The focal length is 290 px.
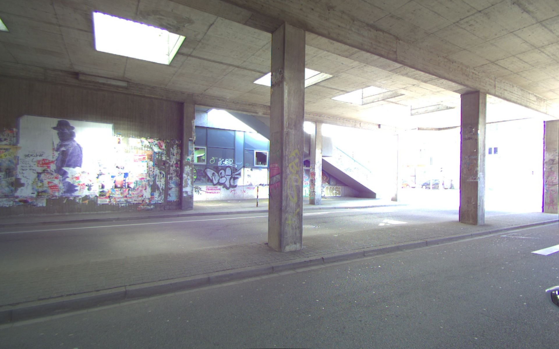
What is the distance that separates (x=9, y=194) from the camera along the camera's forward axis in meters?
9.51

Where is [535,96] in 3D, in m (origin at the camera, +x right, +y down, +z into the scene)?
(10.15, -3.06, 11.47)

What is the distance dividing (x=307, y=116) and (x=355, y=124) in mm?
3673

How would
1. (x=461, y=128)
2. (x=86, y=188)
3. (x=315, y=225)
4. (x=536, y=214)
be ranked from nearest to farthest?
1. (x=315, y=225)
2. (x=461, y=128)
3. (x=86, y=188)
4. (x=536, y=214)

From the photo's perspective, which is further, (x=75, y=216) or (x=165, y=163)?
(x=165, y=163)

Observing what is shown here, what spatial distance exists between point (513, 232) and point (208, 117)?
1439 cm

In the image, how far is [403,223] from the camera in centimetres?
850

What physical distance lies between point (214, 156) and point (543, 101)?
1560 cm

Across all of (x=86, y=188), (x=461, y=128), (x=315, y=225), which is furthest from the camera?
(x=86, y=188)

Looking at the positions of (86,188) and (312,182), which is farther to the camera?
(312,182)

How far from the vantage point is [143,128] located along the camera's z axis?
11.6 metres

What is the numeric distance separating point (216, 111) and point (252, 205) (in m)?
6.15

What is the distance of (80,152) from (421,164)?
53.3m

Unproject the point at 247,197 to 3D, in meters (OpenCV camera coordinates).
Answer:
(-2.03, 1.23, 17.25)

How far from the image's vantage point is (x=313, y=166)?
15944 mm

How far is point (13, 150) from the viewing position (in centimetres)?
956

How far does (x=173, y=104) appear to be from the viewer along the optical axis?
12199 millimetres

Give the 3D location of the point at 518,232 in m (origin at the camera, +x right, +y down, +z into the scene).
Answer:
(6.61, 1.50, 7.98)

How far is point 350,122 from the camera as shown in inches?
683

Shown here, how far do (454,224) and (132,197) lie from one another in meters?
11.5

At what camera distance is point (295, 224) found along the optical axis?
8721mm

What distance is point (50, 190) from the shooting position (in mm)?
10075

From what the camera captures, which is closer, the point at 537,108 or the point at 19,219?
the point at 19,219
